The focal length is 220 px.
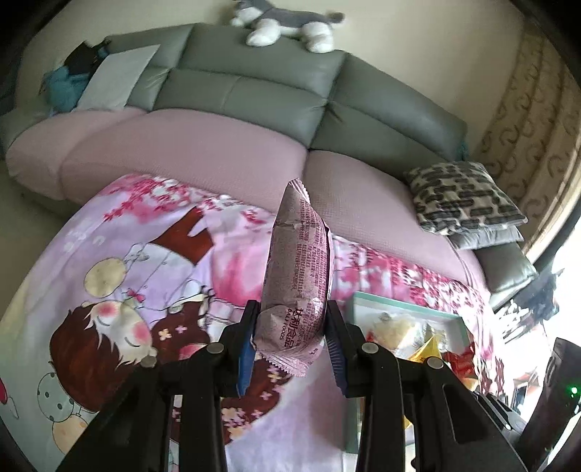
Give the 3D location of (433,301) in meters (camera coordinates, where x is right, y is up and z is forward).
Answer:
(0.305, -0.110, 0.395)

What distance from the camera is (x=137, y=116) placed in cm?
62.0

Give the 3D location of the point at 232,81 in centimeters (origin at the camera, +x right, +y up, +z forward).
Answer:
(-24.4, 71.5, 72.5)

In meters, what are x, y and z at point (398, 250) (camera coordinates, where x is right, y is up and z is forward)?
(0.260, -0.001, 0.486)

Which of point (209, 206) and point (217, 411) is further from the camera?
point (209, 206)

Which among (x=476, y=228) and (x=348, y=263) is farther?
(x=476, y=228)

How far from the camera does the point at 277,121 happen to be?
0.799m

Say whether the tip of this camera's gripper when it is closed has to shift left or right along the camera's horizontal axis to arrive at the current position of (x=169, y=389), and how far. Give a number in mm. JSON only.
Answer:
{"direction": "left", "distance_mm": 44}

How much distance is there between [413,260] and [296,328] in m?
0.485

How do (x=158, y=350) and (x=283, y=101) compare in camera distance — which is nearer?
(x=158, y=350)

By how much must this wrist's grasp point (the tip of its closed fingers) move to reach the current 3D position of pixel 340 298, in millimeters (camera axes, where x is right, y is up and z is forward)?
(77, -39, 198)

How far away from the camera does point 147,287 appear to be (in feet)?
0.754

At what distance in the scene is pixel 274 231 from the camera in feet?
0.407

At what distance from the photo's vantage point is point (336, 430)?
0.192 meters

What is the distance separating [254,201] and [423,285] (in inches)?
15.97

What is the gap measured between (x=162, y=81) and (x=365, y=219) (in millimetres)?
1088

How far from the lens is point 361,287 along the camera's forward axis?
0.358 meters

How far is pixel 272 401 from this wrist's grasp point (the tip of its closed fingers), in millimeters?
150

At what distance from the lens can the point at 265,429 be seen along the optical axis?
0.177 meters

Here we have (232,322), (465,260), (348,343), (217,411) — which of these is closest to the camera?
(217,411)

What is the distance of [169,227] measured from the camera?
0.303 meters

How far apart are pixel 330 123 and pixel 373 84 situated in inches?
12.45

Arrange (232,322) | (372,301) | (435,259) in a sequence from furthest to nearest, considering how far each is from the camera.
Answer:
(435,259)
(372,301)
(232,322)

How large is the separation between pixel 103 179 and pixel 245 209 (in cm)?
40.6

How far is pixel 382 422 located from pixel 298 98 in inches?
39.47

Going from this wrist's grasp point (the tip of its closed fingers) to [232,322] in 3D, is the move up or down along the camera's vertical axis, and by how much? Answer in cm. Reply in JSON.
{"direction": "down", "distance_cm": 5.3}

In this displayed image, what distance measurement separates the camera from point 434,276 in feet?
1.505
